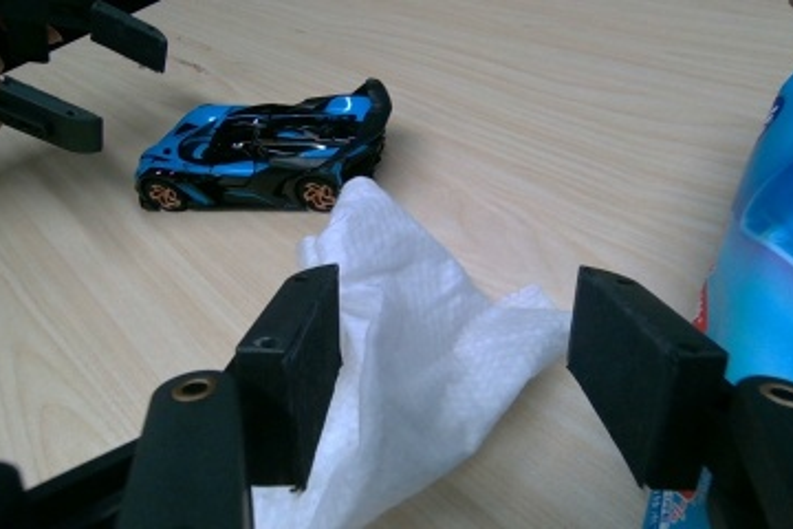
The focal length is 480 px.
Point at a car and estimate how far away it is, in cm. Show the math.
Location: (267, 157)
Edge pixels: (136, 177), (384, 139)
Size in pixels = sqrt((384 - 136)**2 + (177 - 139)**2) = 251 px
Real size ~ 13.2 cm
Depth = focal length * real size / size in pixels = 480 * 13.2 / 251 = 25.2 cm
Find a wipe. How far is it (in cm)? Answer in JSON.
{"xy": [505, 338], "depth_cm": 16.1}
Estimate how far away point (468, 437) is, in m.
0.141
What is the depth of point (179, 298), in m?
0.218
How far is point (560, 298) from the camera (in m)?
0.184
